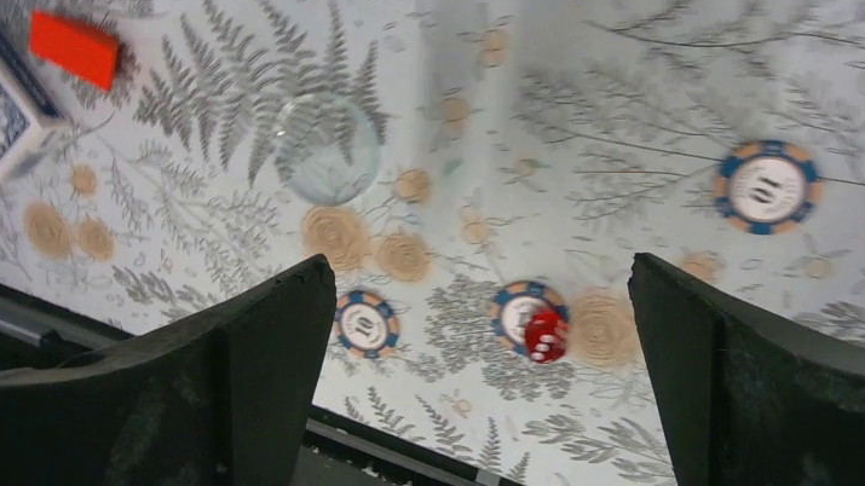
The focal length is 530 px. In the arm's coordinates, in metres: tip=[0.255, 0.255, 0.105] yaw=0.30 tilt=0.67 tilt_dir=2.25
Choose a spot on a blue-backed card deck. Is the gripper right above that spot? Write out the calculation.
Blue-backed card deck: pixel (15, 117)
Spot straight below the gripper: (546, 188)
Error right in the picture ≈ -0.302 m
Error up in the picture ≈ 0.029 m
Picture right, in the arm's axes = (cos(yaw), sin(yaw)) = (cos(0.30), sin(0.30)) = (0.955, 0.296)
Picture up, in the arm's axes = (-sin(yaw), cos(yaw)) = (-0.296, 0.955)
Move = error right * picture right + error up * picture up = -0.302 * (0.955, 0.296) + 0.029 * (-0.296, 0.955) = (-0.297, -0.062) m
New position = tip + move = (0.255, 0.255) + (-0.297, -0.062) = (-0.042, 0.193) m
Distance to move = sqrt((-0.297)^2 + (-0.062)^2) = 0.303 m
Lined up (within 0.02 m)? 0.303 >= 0.02, so no
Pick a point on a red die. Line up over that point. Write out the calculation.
Red die: pixel (546, 329)
Spot straight below the gripper: (546, 188)
Error right in the picture ≈ 0.004 m
Error up in the picture ≈ -0.064 m
Picture right, in the arm's axes = (cos(yaw), sin(yaw)) = (cos(0.30), sin(0.30)) = (0.955, 0.296)
Picture up, in the arm's axes = (-sin(yaw), cos(yaw)) = (-0.296, 0.955)
Move = error right * picture right + error up * picture up = 0.004 * (0.955, 0.296) + (-0.064) * (-0.296, 0.955) = (0.023, -0.060) m
New position = tip + move = (0.255, 0.255) + (0.023, -0.060) = (0.278, 0.195) m
Distance to move = sqrt(0.023^2 + (-0.060)^2) = 0.064 m
Lined up already (within 0.02 m)? 0.064 >= 0.02, so no
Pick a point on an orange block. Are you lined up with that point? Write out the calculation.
Orange block: pixel (68, 41)
Spot straight below the gripper: (546, 188)
Error right in the picture ≈ -0.252 m
Error up in the picture ≈ 0.071 m
Picture right, in the arm's axes = (cos(yaw), sin(yaw)) = (cos(0.30), sin(0.30)) = (0.955, 0.296)
Picture up, in the arm's axes = (-sin(yaw), cos(yaw)) = (-0.296, 0.955)
Move = error right * picture right + error up * picture up = -0.252 * (0.955, 0.296) + 0.071 * (-0.296, 0.955) = (-0.262, -0.007) m
New position = tip + move = (0.255, 0.255) + (-0.262, -0.007) = (-0.007, 0.248) m
Distance to move = sqrt((-0.262)^2 + (-0.007)^2) = 0.262 m
Lined up (within 0.02 m)? 0.262 >= 0.02, so no
